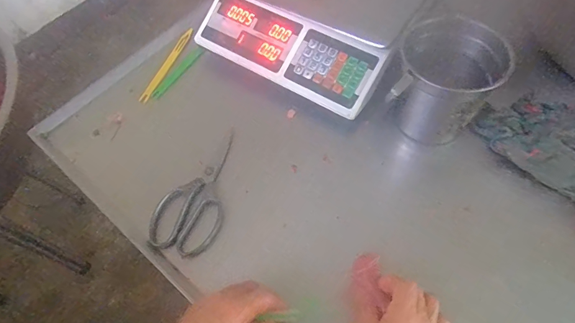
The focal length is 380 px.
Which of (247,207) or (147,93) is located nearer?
(247,207)

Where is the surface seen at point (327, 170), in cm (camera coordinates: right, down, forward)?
(6.2, 1.4, 58.8)

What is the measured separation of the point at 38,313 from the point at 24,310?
0.04m

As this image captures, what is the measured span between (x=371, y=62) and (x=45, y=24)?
177.4 centimetres

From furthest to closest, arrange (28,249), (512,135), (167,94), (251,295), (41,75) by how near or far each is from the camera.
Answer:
(41,75) > (28,249) > (167,94) > (512,135) > (251,295)

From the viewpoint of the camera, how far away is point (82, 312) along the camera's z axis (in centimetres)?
123.1

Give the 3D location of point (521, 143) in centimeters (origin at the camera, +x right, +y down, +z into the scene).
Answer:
(32.1, -2.5, 52.3)

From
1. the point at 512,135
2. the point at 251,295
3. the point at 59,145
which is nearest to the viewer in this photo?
the point at 251,295

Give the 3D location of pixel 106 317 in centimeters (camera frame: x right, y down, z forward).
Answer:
(-58.9, 50.8, 123.9)

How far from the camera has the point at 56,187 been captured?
1.33m

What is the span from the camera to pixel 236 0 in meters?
0.65

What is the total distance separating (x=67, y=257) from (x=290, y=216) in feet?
3.42

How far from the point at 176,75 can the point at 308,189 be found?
31.2cm

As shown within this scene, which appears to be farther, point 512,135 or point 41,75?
point 41,75

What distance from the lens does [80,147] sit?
1.960ft

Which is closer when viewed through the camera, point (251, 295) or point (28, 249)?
point (251, 295)

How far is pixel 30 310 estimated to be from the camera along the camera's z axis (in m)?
1.22

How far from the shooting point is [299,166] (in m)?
0.57

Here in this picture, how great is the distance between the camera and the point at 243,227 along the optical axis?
549 mm

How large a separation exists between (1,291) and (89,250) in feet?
0.88

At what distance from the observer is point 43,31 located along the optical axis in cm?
174.6

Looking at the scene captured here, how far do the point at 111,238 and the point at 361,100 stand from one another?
1.09m

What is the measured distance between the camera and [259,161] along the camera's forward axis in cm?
57.8
